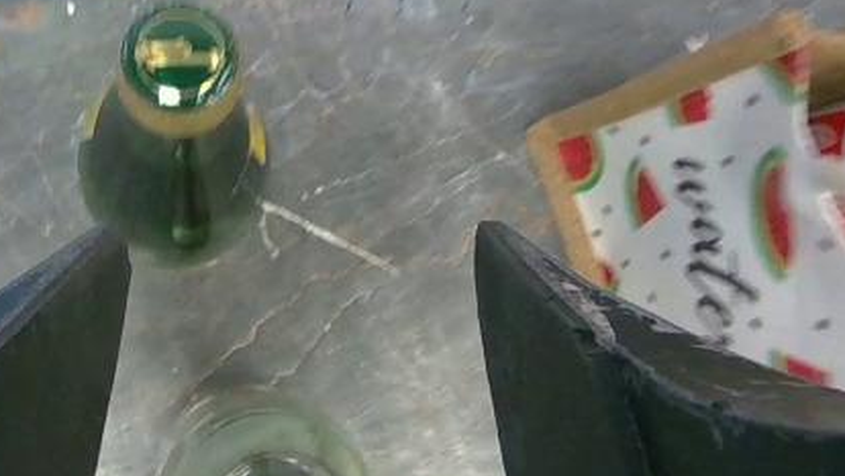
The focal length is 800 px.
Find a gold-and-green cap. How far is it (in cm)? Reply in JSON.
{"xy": [178, 78], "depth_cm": 16.7}
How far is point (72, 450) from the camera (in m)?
0.113
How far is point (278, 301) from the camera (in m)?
0.344
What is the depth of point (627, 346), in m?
0.089
